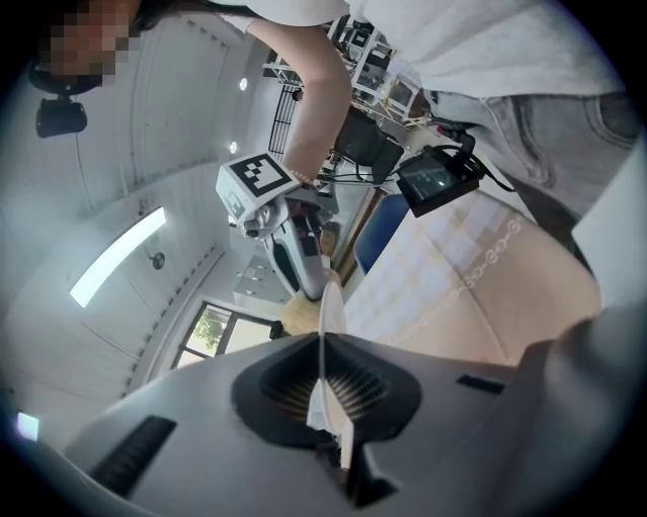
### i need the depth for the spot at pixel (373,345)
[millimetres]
73 millimetres

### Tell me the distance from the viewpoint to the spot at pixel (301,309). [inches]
6.6 inches

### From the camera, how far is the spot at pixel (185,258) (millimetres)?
2173 millimetres

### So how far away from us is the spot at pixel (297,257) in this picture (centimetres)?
17.0 centimetres

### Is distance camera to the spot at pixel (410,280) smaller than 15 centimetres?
No

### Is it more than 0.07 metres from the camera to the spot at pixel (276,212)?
Yes

